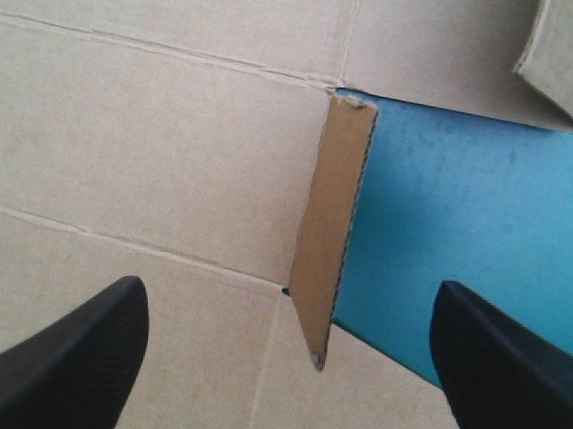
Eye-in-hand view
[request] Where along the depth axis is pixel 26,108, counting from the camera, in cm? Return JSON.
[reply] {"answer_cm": 23.5}
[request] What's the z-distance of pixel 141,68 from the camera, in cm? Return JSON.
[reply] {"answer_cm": 22.4}
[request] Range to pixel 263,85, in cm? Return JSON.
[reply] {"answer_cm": 21.5}
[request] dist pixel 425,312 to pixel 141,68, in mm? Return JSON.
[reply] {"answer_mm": 185}
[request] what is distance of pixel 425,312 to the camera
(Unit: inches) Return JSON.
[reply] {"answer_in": 8.4}
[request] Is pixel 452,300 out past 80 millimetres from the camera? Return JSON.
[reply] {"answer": true}
